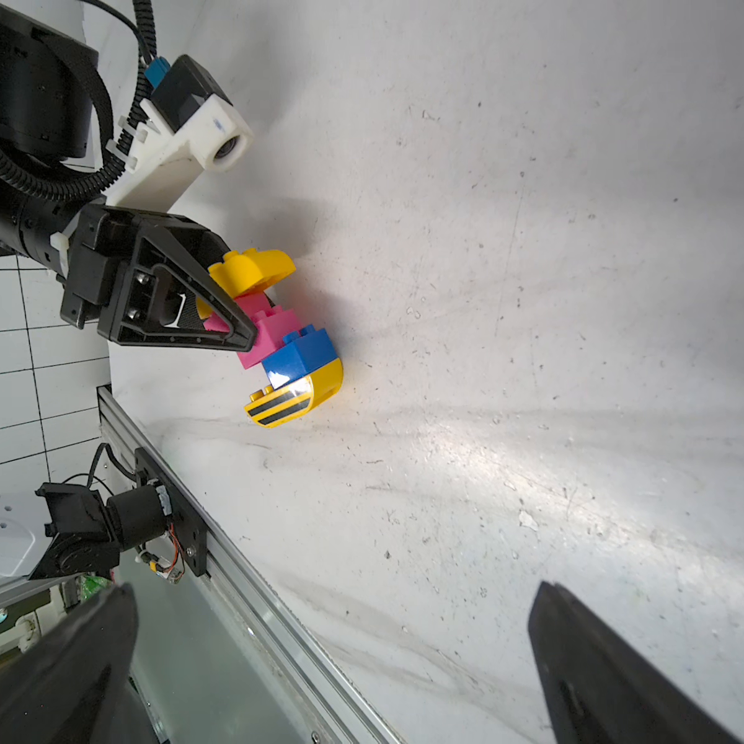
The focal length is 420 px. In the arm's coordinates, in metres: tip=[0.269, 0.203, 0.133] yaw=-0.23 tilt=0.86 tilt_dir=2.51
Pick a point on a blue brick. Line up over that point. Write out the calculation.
Blue brick: at (301, 356)
Spot straight below the gripper: (545, 466)
Error right in the picture ~ -0.124 m
Error up in the picture ~ 0.035 m
Picture right, in the arm's axes = (cos(yaw), sin(yaw)) = (cos(-0.23), sin(-0.23)) = (0.974, -0.228)
Picture up, in the arm's axes = (-sin(yaw), cos(yaw)) = (0.228, 0.974)
Move = error right * picture right + error up * picture up = -0.124 * (0.974, -0.228) + 0.035 * (0.228, 0.974) = (-0.113, 0.062) m
Target = tip + move = (0.269, 0.203) + (-0.113, 0.062) = (0.156, 0.265) m
Length of the move = sqrt((-0.113)**2 + 0.062**2) = 0.129 m
Lined up before the move (within 0.02 m)? 0.129 >= 0.02, so no
